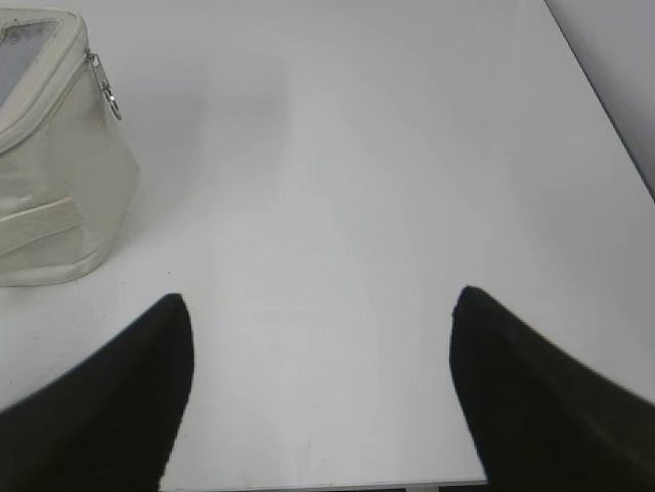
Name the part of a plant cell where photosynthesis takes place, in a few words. The chloroplasts
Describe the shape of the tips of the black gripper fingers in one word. Rounded
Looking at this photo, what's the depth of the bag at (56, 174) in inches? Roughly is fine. 12
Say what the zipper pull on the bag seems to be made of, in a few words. Shiny metal
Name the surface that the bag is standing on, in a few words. A plain white tabletop
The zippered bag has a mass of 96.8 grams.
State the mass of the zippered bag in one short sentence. The zippered bag has a mass of 96.8 grams.
